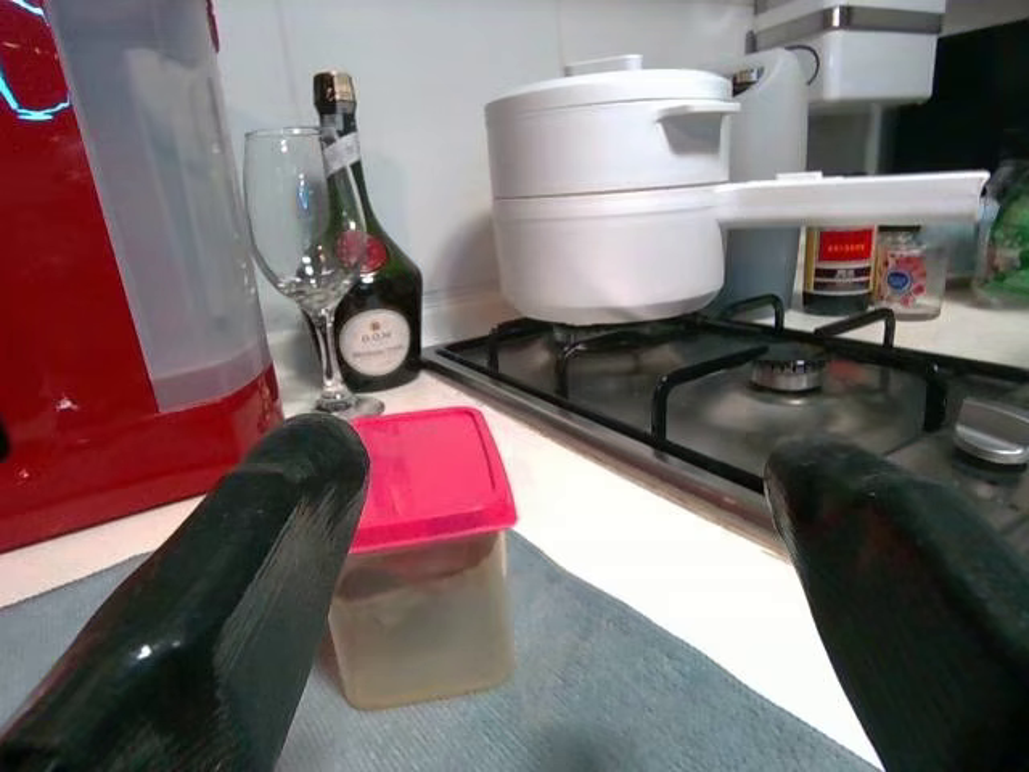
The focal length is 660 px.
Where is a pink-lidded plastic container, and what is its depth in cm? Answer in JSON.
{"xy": [420, 628], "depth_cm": 19.4}
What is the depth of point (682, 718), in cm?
19.1
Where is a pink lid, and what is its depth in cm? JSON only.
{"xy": [438, 486], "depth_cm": 20.2}
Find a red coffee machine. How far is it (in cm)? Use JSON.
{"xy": [137, 378], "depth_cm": 34.4}
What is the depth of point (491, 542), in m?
0.19
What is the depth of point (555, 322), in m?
0.51
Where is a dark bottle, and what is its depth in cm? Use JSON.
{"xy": [377, 333], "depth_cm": 51.8}
